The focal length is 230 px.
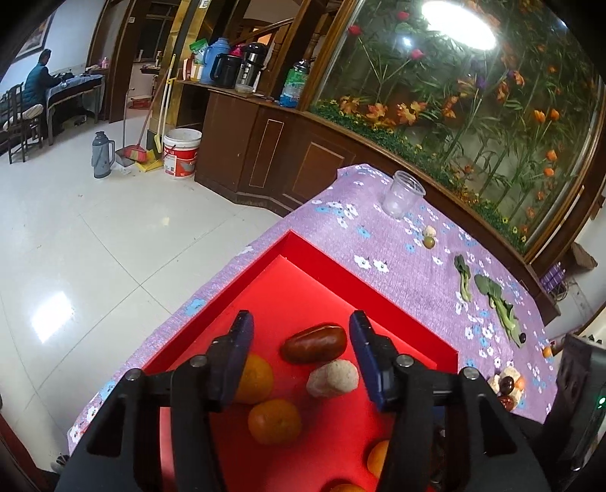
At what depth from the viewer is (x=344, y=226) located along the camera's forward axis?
1.126ft

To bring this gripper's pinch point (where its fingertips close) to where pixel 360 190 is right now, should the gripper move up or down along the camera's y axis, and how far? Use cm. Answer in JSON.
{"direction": "up", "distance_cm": 16.9}

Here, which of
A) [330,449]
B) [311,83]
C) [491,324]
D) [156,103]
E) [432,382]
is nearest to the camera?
[432,382]

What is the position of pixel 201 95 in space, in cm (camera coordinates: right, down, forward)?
(-82.9, -131.0, 145.3)

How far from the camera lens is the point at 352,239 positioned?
1.098ft

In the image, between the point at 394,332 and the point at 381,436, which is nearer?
the point at 381,436

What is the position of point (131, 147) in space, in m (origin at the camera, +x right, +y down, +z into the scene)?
(-1.486, -0.935, 1.470)

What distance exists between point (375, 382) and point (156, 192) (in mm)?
1729

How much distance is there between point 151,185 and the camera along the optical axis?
138.8 centimetres

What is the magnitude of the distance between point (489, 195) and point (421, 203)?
0.961 meters

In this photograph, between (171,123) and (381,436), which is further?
(171,123)

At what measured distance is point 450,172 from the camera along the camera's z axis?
1.109m

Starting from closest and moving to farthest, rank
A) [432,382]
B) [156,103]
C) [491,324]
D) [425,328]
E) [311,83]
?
[432,382]
[425,328]
[491,324]
[311,83]
[156,103]

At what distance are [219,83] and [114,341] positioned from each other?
1515 mm

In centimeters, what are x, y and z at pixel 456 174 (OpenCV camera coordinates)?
(91.3, -47.7, 109.8)

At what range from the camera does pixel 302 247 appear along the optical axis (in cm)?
22.5

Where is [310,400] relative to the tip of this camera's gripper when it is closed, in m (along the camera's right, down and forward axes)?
(0.006, 0.074, 0.019)

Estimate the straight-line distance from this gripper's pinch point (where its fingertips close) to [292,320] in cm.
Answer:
6.7

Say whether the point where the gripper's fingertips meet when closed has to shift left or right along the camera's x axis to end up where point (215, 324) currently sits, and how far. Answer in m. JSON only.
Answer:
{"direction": "left", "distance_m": 0.065}

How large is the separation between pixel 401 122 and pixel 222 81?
110.7 centimetres

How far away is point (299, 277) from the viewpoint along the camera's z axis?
0.229 m

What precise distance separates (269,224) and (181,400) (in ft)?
4.949

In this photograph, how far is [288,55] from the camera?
101.2 centimetres

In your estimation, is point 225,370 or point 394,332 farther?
point 394,332

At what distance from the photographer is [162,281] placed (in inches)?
37.77

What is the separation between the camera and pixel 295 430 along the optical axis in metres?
0.112

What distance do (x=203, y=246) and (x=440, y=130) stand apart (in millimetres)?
1489
